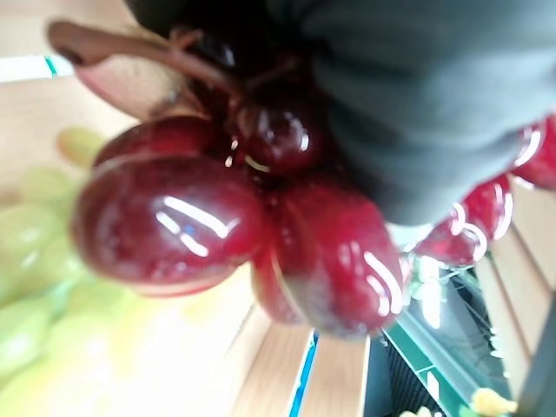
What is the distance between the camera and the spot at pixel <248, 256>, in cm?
6.7 centimeters
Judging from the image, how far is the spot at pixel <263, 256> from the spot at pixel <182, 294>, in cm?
2.2 centimeters
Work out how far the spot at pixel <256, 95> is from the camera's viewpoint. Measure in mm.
65 millimeters
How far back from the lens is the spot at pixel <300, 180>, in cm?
6.9 centimeters
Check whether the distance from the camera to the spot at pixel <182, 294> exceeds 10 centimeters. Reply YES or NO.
NO
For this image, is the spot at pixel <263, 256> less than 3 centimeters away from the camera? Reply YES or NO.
NO
